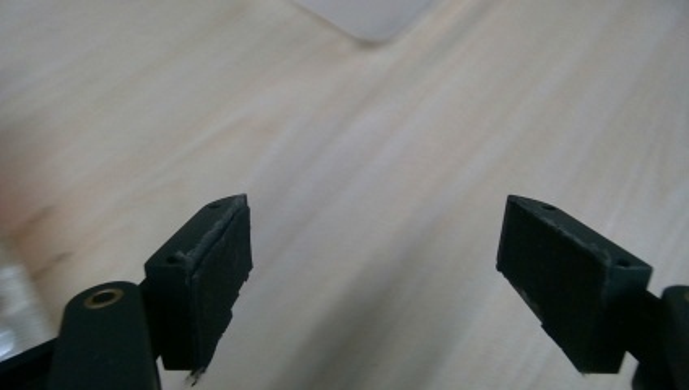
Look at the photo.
> What's the depth to point (377, 109) (metres)?
0.190 m
> How far is point (72, 197) from me, looking through this camera (metres)?
0.172 m
> Give me the range from the camera to point (251, 281). Give it in metres.
0.153 m
> In this photo, does point (488, 229) lie less than 0.07 m from the point the shot was taken from? Yes or no?
no
> In this image, is point (286, 228) over 0.076 m away from the camera? Yes or no?
yes
> How long would a straight line from point (251, 281) to point (286, 228) be (metres)?
0.028 m
> I'm trying to figure out if point (293, 26) or point (363, 187) is closer to the camera. Which?
point (363, 187)
